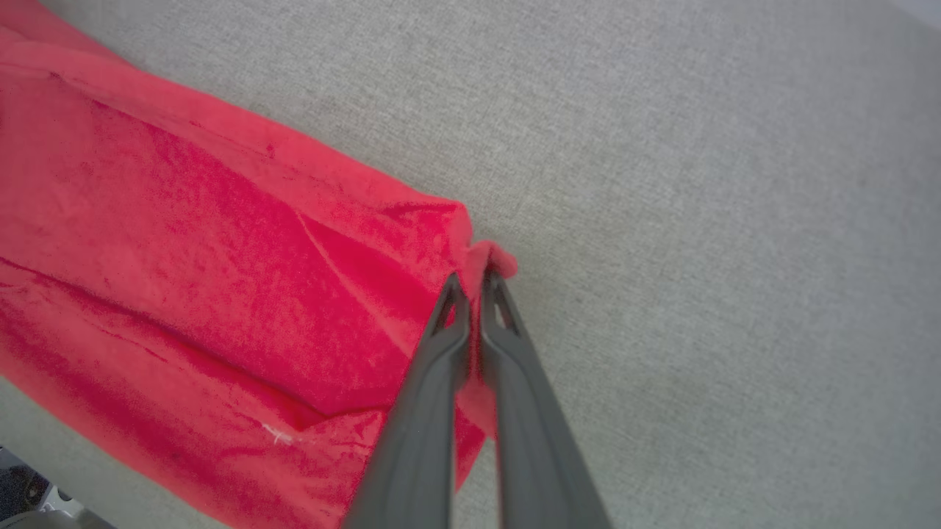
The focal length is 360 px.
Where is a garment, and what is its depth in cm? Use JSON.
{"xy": [220, 279], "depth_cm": 16.7}
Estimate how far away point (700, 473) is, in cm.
16.4
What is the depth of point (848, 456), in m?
0.17
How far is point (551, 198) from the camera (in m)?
0.17
